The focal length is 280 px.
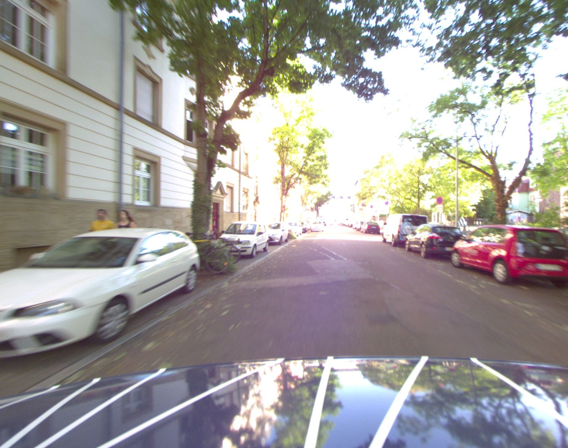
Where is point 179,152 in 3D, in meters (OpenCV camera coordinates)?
(-4.46, -3.23, 13.45)

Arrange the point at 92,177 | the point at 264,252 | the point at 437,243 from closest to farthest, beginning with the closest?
the point at 92,177 → the point at 437,243 → the point at 264,252

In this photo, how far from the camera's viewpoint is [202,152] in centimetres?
882

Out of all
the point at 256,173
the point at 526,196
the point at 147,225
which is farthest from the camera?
the point at 526,196

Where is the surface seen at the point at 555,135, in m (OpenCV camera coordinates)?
(26.25, -8.55, 22.61)

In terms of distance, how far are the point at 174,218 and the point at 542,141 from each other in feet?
102

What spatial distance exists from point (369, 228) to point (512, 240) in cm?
2414

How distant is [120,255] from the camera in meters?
4.99

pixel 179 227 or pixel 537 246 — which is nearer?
pixel 537 246

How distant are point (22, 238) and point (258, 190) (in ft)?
66.2

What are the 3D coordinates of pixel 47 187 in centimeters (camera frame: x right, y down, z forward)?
(-567, -91, 800)

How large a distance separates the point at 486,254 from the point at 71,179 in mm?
11099

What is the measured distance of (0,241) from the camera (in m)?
6.83

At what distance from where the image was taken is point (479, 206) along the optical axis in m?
47.5

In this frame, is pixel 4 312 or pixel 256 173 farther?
pixel 256 173

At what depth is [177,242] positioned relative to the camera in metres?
6.42

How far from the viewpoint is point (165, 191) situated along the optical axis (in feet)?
40.9

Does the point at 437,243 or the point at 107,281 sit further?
the point at 437,243

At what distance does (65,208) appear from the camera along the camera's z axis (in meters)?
8.16

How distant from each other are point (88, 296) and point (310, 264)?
720 cm

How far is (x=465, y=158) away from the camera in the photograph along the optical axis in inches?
674

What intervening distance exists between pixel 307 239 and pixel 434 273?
1519 centimetres

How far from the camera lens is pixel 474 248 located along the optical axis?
23.8ft
